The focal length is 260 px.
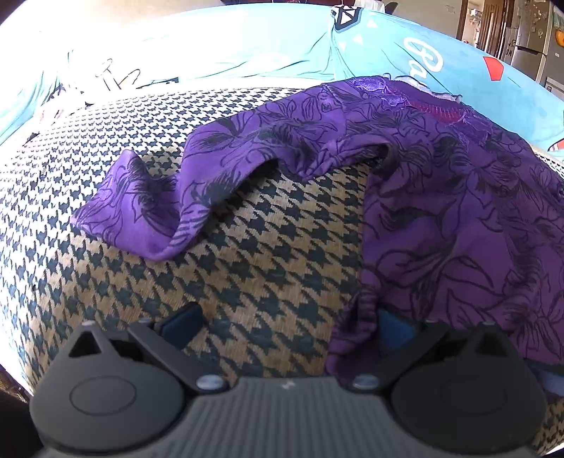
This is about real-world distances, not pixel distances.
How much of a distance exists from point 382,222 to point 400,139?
0.104 m

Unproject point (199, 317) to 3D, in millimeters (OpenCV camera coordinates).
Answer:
(-47, 39, 130)

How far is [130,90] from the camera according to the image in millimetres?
435

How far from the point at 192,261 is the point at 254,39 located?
1.461 feet

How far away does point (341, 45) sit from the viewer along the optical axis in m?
0.369

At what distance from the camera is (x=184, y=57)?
0.408 meters

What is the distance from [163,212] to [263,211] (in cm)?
8.2

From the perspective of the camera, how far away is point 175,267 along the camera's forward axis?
17.5 cm

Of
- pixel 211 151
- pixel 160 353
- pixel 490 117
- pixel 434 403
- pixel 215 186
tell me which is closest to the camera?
pixel 434 403

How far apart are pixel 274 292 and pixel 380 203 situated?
0.108 m

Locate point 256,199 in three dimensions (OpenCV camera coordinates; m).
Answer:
(-0.027, -0.039, 0.226)

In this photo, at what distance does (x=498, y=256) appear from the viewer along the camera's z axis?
0.479 feet

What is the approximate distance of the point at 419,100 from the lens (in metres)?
0.356

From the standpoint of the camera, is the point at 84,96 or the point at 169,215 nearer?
the point at 169,215

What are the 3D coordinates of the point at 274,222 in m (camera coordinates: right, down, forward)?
(-0.011, -0.017, 0.208)

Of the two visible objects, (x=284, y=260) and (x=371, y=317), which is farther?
(x=284, y=260)

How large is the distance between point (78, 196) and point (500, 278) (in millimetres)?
403

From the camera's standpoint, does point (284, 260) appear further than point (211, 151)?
No

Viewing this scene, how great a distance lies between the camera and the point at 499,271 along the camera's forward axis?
0.143 m

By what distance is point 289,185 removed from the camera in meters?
0.239

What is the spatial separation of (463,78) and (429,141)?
0.318m

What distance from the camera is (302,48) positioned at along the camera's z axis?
38.2 centimetres

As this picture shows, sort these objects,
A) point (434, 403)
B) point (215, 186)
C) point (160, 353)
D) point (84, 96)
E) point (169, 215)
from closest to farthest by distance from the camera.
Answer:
1. point (434, 403)
2. point (160, 353)
3. point (215, 186)
4. point (169, 215)
5. point (84, 96)
